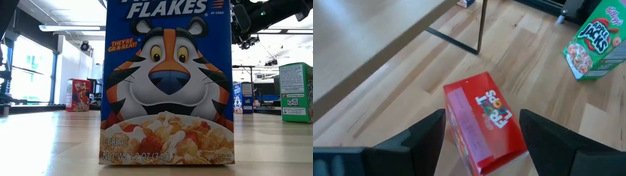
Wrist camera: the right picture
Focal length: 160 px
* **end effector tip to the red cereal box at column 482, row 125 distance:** 0.6 cm.
